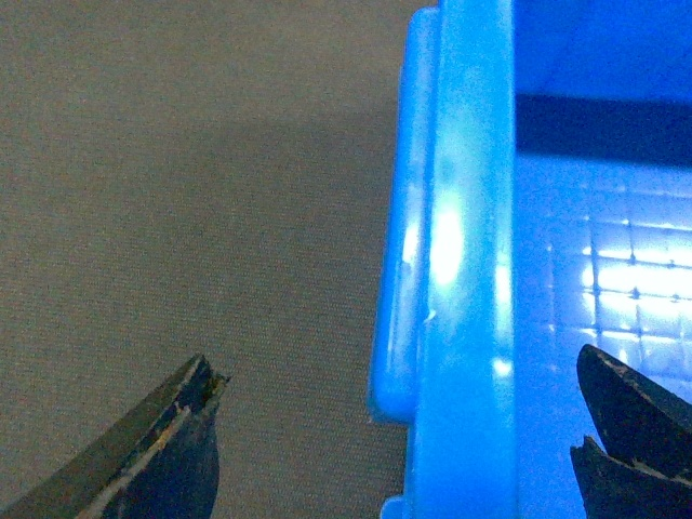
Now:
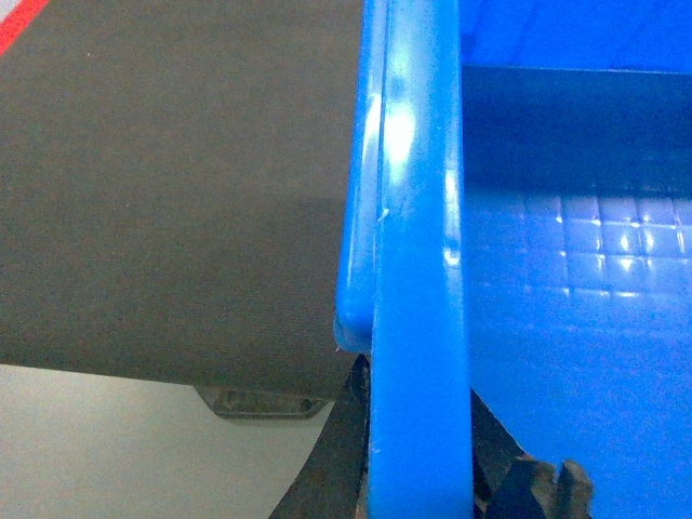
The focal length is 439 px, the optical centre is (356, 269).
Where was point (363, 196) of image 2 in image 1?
moved
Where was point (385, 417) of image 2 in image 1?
moved
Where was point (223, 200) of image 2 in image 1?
[180, 299]
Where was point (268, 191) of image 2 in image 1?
[254, 286]
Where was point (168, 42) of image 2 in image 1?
out of view
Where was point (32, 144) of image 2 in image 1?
out of view
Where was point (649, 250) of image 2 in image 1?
out of view
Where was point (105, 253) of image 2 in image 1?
out of view
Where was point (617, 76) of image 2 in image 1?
out of view
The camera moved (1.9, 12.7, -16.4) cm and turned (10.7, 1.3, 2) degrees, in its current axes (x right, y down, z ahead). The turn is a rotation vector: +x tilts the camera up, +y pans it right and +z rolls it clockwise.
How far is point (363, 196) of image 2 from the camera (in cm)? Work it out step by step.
Same point in image 1: it moved, so can't triangulate
Depth by eye ≈ 7.9 cm
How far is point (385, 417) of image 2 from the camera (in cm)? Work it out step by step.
Same point in image 1: it moved, so can't triangulate
Depth by eye ≈ 6.6 cm
